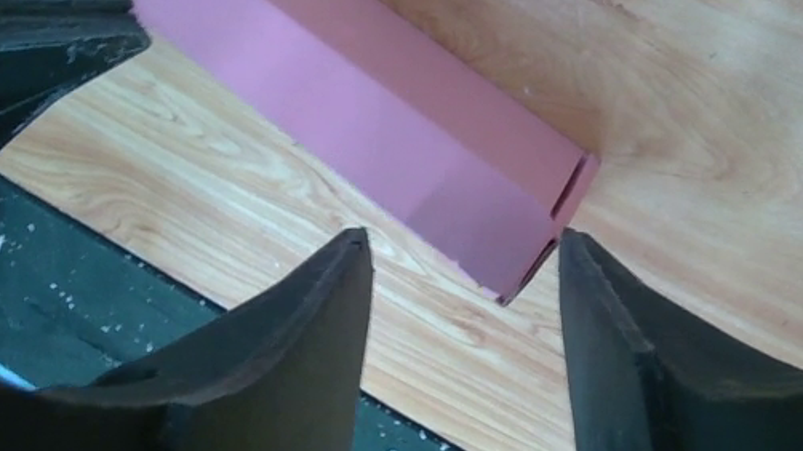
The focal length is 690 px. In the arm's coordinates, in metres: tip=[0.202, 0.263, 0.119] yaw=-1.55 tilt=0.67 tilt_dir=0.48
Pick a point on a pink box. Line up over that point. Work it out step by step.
Pink box: pixel (434, 144)
Going straight down, the gripper lands at: (463, 221)
Offset right in the picture ≈ -0.009 m
Offset up in the picture ≈ 0.017 m
Picture right, in the arm's axes = (cos(yaw), sin(yaw)) = (cos(-1.55), sin(-1.55)) = (0.021, -1.000)
Picture up, in the arm's axes = (-sin(yaw), cos(yaw)) = (1.000, 0.021)
Move = offset right · picture right + offset up · picture up = -0.009 · (0.021, -1.000) + 0.017 · (1.000, 0.021) = (0.017, 0.009) m
Goal = tip + move = (0.202, 0.263) + (0.017, 0.009) = (0.219, 0.272) m
Length of the move = √(0.017² + 0.009²) = 0.019 m
Already lined up (within 0.02 m)? 0.019 < 0.02, so yes
